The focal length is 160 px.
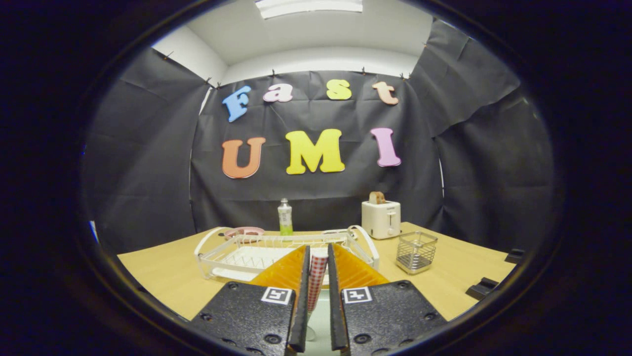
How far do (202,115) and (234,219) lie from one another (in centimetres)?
95.3

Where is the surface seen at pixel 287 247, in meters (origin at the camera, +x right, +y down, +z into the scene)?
(-0.116, 0.267, 0.512)

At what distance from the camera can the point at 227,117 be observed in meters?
0.928

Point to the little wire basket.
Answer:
(416, 251)

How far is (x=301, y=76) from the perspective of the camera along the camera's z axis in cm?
99.3

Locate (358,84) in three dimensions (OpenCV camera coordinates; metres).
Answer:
(0.305, -0.893, 1.007)

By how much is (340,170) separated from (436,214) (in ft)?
2.512

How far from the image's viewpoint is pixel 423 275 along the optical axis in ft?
0.814

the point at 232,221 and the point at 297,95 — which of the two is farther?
the point at 297,95

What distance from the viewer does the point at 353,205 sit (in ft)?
2.922

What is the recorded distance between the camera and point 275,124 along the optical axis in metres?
0.941

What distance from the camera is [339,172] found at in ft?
3.040

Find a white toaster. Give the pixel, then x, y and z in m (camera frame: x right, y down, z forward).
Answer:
(380, 218), at (0.238, 0.166, 0.585)

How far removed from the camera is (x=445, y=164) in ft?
2.767

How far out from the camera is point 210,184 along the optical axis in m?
0.859

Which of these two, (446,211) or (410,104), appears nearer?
(446,211)

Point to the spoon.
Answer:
(317, 277)

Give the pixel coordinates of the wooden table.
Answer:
(168,277)

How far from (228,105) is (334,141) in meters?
0.889

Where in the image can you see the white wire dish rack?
(237, 242)

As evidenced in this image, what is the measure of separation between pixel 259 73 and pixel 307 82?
0.508 meters

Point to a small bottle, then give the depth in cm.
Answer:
(285, 217), 64.6 cm

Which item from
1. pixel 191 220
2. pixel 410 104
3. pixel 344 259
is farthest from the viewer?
pixel 410 104
